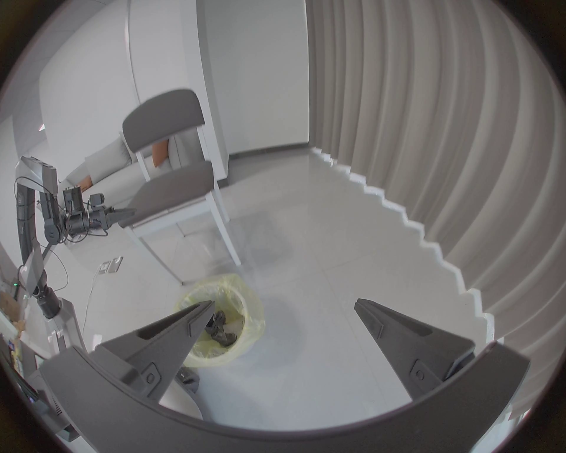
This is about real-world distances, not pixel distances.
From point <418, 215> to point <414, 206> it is 6.0 cm.
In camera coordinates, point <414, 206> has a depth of 78.4 cm.
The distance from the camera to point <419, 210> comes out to 74.8 cm.
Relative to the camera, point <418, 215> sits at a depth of 76.0 cm.
